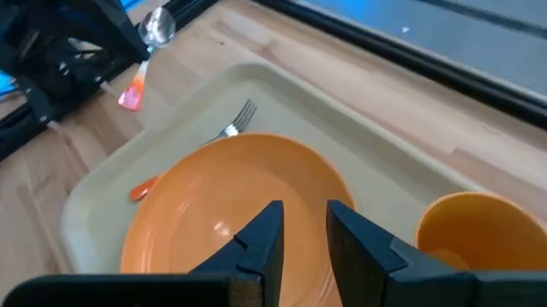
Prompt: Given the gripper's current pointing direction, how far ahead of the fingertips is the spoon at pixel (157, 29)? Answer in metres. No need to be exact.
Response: 0.23 m.

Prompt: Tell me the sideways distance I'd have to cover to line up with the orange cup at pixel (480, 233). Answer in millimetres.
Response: 143 mm right.

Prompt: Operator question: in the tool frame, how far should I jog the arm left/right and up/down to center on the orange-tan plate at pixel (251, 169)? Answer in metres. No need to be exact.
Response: 0.05 m left; 0.08 m down.

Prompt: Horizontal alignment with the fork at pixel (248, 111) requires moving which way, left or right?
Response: Left.

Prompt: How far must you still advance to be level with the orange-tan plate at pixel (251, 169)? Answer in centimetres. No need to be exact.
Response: 24 cm.

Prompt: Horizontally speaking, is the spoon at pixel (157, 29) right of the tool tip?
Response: Nope.

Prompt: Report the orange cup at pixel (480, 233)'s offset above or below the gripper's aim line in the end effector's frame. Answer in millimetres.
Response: 76 mm down.

